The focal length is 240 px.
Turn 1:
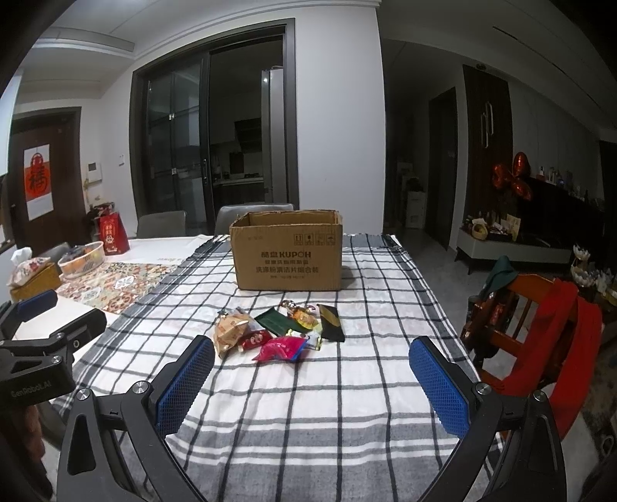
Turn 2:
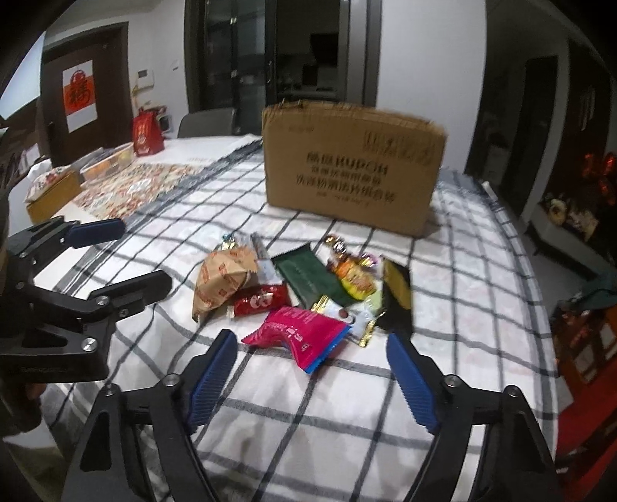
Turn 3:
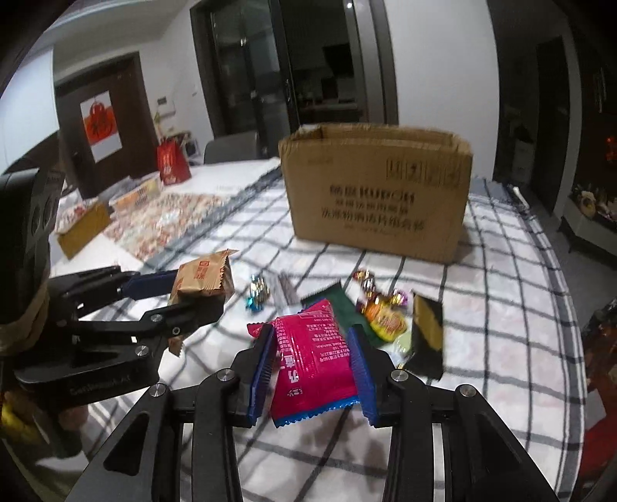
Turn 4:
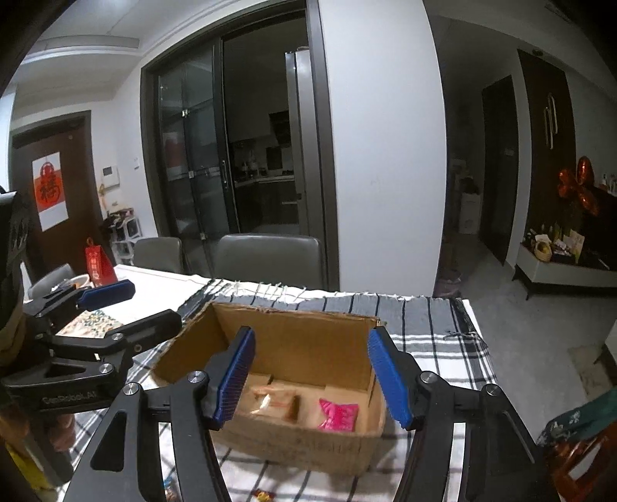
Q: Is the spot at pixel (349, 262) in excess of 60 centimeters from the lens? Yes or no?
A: Yes
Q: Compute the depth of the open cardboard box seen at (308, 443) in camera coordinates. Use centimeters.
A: 15.4 centimeters
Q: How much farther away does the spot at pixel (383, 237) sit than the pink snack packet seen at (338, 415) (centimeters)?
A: 101.7 centimeters
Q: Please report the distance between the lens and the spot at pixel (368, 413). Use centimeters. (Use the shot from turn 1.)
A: 24.7 centimeters
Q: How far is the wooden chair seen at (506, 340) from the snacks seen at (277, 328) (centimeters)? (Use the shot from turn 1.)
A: 57.1 centimeters
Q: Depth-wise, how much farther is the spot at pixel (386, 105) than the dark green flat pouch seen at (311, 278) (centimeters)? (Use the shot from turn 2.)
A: 84.9 centimeters
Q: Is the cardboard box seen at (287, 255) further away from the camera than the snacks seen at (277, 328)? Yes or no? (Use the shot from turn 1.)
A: Yes
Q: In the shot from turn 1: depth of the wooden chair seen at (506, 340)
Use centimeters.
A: 43.9 centimeters
